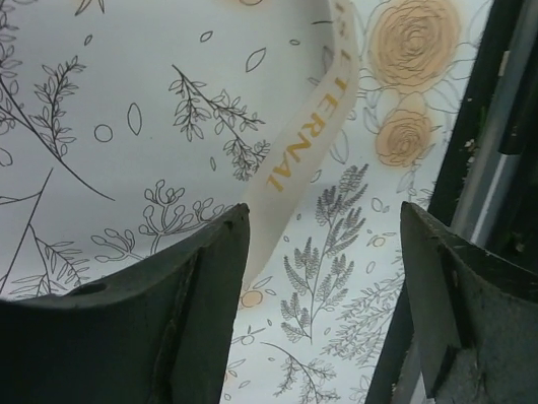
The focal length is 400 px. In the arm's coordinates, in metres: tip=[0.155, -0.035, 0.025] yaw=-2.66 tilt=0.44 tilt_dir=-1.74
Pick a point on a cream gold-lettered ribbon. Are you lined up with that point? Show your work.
Cream gold-lettered ribbon: at (276, 188)
Going straight down, the gripper lands at: (310, 185)
Gap right in the picture ≈ -0.014 m
Gap up in the picture ≈ 0.002 m
Picture right, in the arm's axes = (cos(yaw), sin(yaw)) = (cos(-2.66), sin(-2.66)) = (-0.886, -0.463)
Picture up, in the arm's axes = (-sin(yaw), cos(yaw)) = (0.463, -0.886)
Move = gap right * picture right + gap up * picture up = -0.014 * (-0.886, -0.463) + 0.002 * (0.463, -0.886) = (0.013, 0.005) m
Target = tip + move = (0.155, -0.035) + (0.013, 0.005) = (0.168, -0.030) m
Distance to move = sqrt(0.013^2 + 0.005^2) = 0.014 m
Lined up (within 0.02 m)? 0.014 < 0.02, so yes
